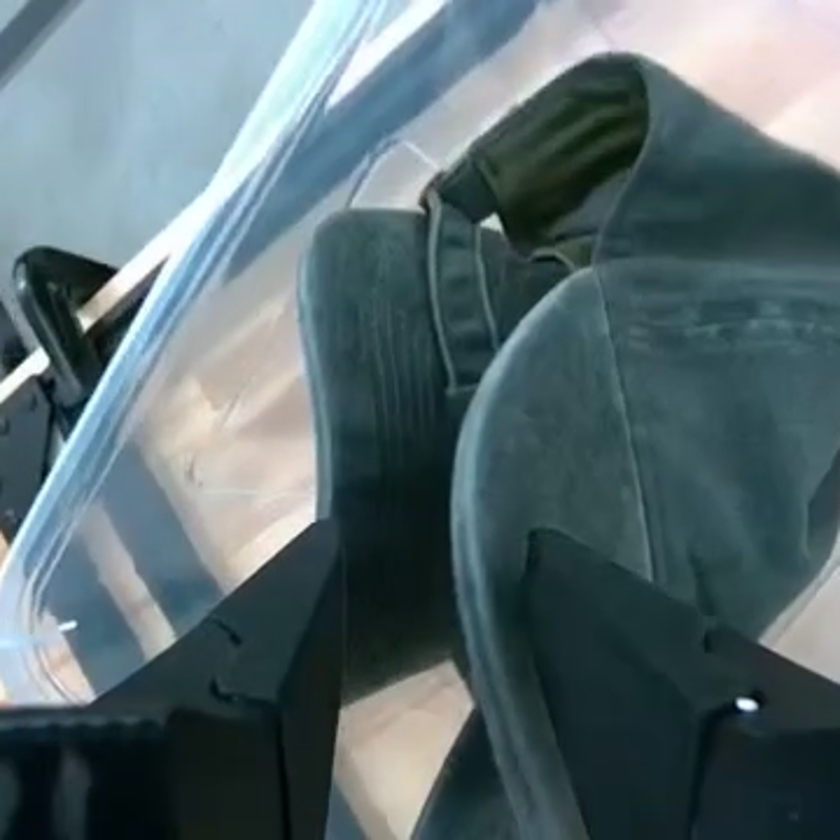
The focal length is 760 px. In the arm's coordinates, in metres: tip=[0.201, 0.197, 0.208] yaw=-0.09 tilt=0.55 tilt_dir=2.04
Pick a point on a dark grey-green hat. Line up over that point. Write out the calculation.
Dark grey-green hat: pixel (647, 397)
Spot straight below the gripper: (444, 559)
Gap right in the image ≈ 0.030 m
Gap up in the image ≈ 0.029 m
Image right, in the arm's axes = (cos(yaw), sin(yaw)) = (cos(-0.09), sin(-0.09)) = (0.996, -0.090)
Image up, in the arm's axes = (-sin(yaw), cos(yaw)) = (0.090, 0.996)
Move = gap right × image right + gap up × image up = 0.030 × (0.996, -0.090) + 0.029 × (0.090, 0.996) = (0.032, 0.026) m
Goal = tip + move = (0.201, 0.197) + (0.032, 0.026) = (0.233, 0.223) m
Distance to move = √(0.032² + 0.026²) = 0.041 m
Lined up before moving (within 0.02 m)? 0.041 ≥ 0.02, so no
